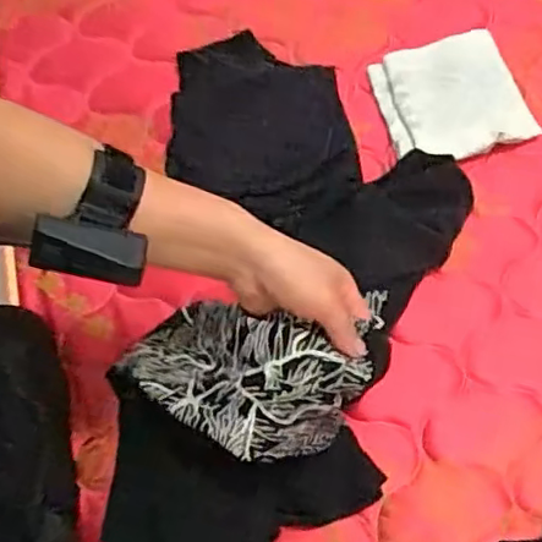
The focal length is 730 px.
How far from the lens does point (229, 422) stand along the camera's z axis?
55.9cm

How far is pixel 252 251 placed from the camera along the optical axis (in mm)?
515

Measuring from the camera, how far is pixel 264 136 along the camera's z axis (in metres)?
0.84

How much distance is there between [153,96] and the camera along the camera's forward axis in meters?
0.88

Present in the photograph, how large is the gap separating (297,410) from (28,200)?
0.787ft

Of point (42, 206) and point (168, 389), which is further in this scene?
point (168, 389)

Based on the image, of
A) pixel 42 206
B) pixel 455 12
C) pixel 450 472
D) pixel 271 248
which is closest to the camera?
pixel 42 206

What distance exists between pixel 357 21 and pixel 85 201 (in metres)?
0.56

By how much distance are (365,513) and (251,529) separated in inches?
4.02

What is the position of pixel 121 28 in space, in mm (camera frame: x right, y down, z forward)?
(-182, -296, 911)

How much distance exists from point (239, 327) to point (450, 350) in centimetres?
26.1

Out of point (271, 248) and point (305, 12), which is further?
point (305, 12)

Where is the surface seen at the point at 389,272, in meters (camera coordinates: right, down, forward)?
(0.122, 0.001, 0.746)

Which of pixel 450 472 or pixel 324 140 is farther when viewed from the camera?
pixel 324 140

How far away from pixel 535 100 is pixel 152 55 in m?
0.46

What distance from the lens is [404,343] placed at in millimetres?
721

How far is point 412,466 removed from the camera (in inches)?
26.15

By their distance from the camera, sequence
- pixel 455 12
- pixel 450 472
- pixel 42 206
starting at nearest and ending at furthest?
pixel 42 206 → pixel 450 472 → pixel 455 12

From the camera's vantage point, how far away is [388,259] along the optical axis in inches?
29.61

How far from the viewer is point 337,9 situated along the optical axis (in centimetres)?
92.2

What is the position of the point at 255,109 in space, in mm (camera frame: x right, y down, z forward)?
(-18, -187, 856)

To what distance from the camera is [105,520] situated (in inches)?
24.78

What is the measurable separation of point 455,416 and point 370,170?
282 millimetres
